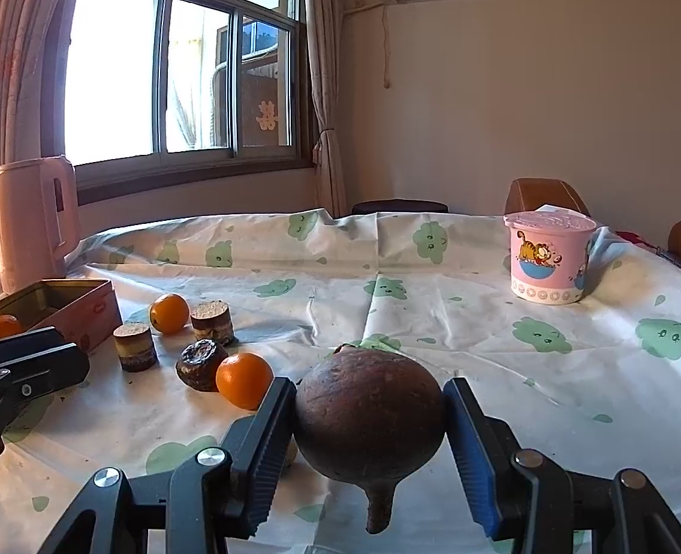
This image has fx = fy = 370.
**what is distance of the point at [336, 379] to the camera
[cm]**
It's 10.2 centimetres away.

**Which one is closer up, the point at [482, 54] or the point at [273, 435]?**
I'd say the point at [273, 435].

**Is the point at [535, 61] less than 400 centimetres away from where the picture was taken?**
Yes.

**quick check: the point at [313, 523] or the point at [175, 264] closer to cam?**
Pretty sure it's the point at [313, 523].

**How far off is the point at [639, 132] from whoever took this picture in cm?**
About 165.9 centimetres.

